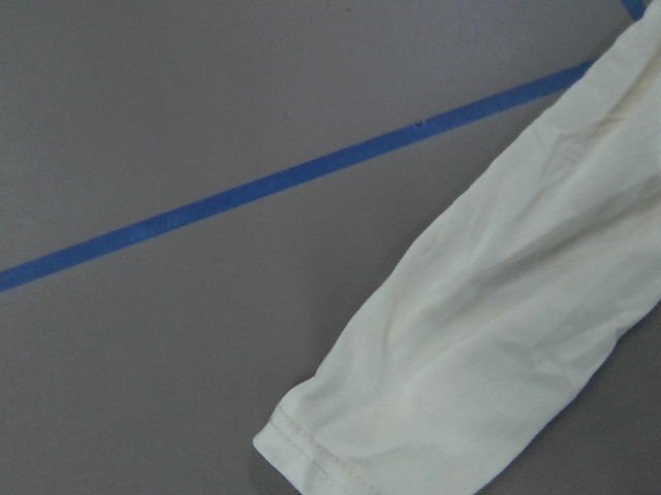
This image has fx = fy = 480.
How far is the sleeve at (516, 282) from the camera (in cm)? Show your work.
Real size: about 9.4 cm
Edges: (444, 211), (600, 365)
Size in pixels = sqrt((600 - 444)^2 + (365 - 211)^2) = 219 px
Depth = focal length * real size / size in pixels = 480 * 9.4 / 219 = 20.6 cm
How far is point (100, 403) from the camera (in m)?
0.210
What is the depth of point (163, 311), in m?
0.219
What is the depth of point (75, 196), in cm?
23.4
